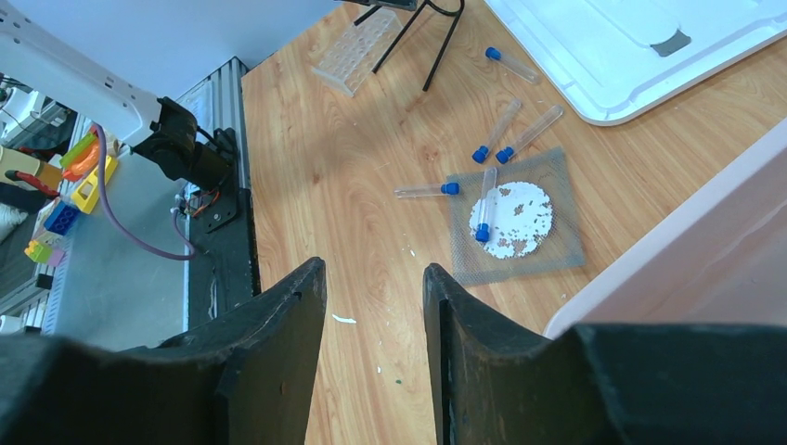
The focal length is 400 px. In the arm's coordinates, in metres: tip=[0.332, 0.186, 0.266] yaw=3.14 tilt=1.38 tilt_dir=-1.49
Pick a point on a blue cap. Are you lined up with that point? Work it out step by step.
Blue cap: pixel (449, 187)
Spot straight below the gripper: (502, 359)
Gap right in the image ~ -0.028 m
Gap up in the image ~ 0.175 m
Image right, in the arm's axes = (cos(yaw), sin(yaw)) = (cos(3.14), sin(3.14)) = (-1.000, 0.002)
Image up, in the arm's axes = (-sin(yaw), cos(yaw)) = (-0.002, -1.000)
Move = gap right * image right + gap up * image up = -0.028 * (-1.000, 0.002) + 0.175 * (-0.002, -1.000) = (0.028, -0.175) m
Target = tip + move = (0.332, 0.186) + (0.028, -0.175) = (0.360, 0.011) m
Distance to move = sqrt(0.028**2 + (-0.175)**2) = 0.177 m
Lined up (within 0.02 m)? 0.177 >= 0.02, so no
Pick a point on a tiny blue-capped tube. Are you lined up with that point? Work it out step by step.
Tiny blue-capped tube: pixel (424, 190)
Spot straight below the gripper: (502, 359)
Gap right in the image ~ -0.062 m
Gap up in the image ~ 0.190 m
Image right, in the arm's axes = (cos(yaw), sin(yaw)) = (cos(3.14), sin(3.14)) = (-1.000, 0.002)
Image up, in the arm's axes = (-sin(yaw), cos(yaw)) = (-0.002, -1.000)
Move = gap right * image right + gap up * image up = -0.062 * (-1.000, 0.002) + 0.190 * (-0.002, -1.000) = (0.062, -0.190) m
Target = tip + move = (0.332, 0.186) + (0.062, -0.190) = (0.394, -0.004) m
Distance to move = sqrt(0.062**2 + (-0.190)**2) = 0.200 m
Lined up (within 0.02 m)? 0.200 >= 0.02, so no
